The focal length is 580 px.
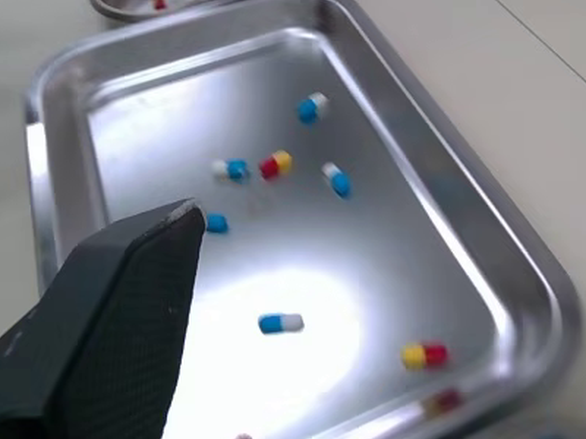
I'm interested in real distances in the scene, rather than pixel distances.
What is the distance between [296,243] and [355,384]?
77 mm

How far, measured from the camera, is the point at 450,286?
26.9 centimetres

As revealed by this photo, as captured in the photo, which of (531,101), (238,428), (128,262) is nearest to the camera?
(128,262)

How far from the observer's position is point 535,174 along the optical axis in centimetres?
30.2

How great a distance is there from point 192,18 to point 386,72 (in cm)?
13.4

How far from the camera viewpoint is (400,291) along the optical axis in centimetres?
27.2

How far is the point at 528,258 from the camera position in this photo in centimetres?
23.9

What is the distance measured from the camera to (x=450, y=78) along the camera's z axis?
353 mm

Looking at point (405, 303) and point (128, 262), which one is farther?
point (405, 303)

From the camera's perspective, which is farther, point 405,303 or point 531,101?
point 531,101

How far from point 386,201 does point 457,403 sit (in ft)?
0.37

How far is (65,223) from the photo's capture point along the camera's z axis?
29.4 centimetres

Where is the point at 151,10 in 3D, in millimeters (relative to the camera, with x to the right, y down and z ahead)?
(-104, -155, 429)

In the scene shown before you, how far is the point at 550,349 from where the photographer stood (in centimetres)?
21.6

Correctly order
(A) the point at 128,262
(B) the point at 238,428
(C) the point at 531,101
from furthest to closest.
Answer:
(C) the point at 531,101 > (B) the point at 238,428 > (A) the point at 128,262

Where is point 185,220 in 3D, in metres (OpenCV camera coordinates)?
(-0.017, 0.000, 0.095)

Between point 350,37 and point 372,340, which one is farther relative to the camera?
point 350,37

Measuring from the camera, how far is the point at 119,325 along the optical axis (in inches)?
2.77

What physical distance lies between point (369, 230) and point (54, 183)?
0.16m

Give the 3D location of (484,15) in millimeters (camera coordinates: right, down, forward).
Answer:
(136, -146, 390)

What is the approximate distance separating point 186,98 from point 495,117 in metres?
0.19

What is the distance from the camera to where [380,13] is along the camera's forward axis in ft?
1.31

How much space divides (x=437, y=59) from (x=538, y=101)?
0.236ft
